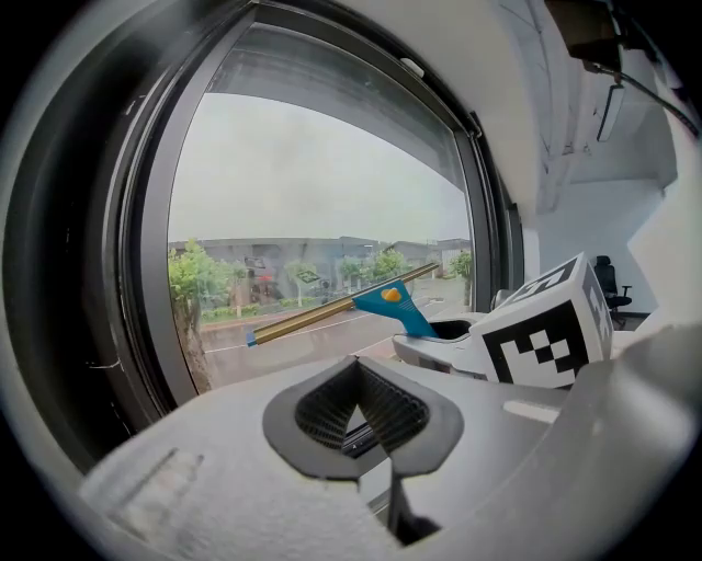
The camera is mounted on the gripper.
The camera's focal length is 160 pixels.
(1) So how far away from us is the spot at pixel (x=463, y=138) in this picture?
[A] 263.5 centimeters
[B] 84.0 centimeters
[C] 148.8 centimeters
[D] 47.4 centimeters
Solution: D
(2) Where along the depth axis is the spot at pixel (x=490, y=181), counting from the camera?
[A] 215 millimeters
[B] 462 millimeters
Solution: B
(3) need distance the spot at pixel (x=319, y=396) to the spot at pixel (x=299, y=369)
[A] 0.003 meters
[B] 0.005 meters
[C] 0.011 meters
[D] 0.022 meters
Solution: D
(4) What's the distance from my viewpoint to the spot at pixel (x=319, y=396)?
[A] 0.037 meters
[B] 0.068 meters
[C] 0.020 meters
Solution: B
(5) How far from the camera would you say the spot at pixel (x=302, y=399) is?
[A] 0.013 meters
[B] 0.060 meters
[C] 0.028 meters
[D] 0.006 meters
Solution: B
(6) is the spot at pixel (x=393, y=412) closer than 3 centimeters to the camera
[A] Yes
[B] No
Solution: B
